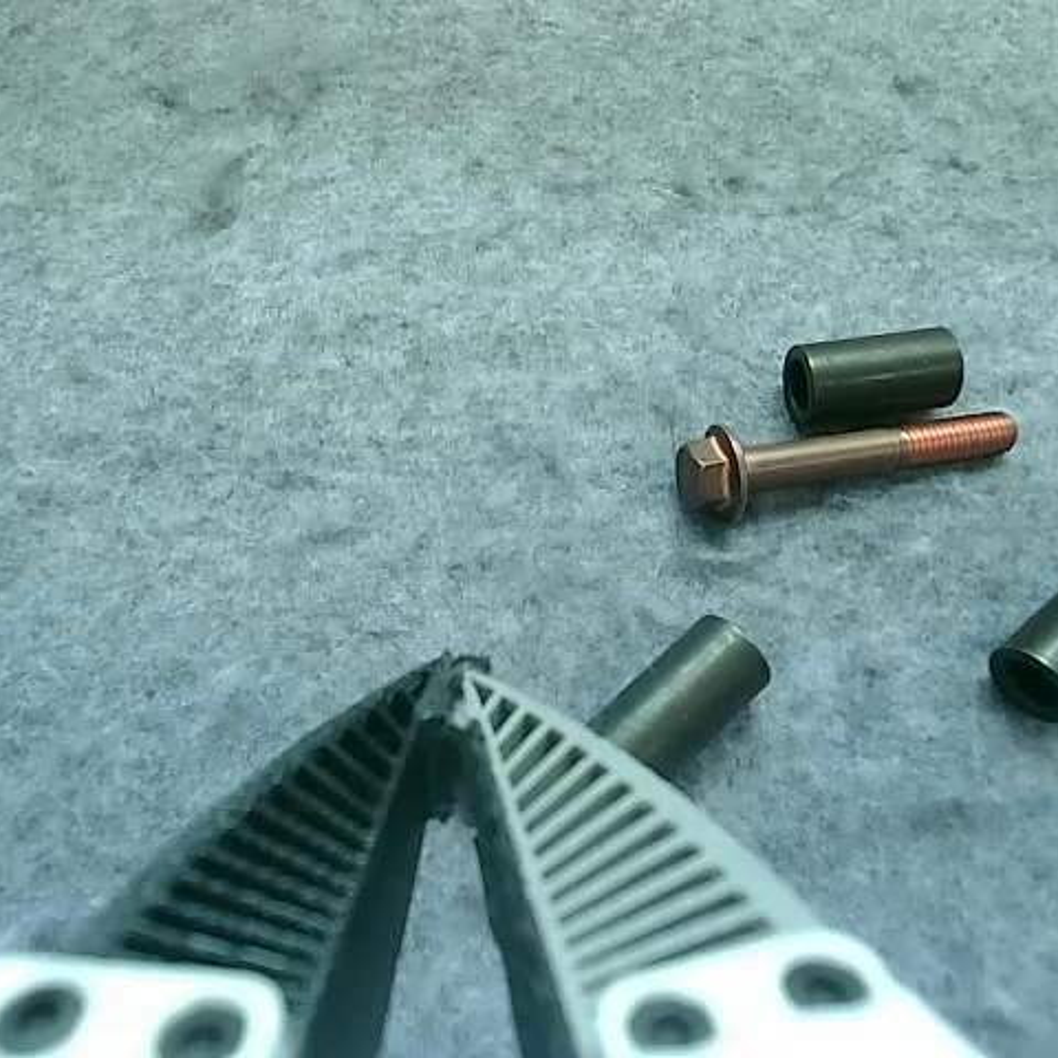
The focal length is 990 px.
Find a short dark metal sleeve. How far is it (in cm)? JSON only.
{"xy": [688, 688], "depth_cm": 18.2}
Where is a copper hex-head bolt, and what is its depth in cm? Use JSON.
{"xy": [843, 452], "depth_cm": 21.1}
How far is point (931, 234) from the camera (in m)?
0.249
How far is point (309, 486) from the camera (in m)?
0.217
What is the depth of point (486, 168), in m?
0.259
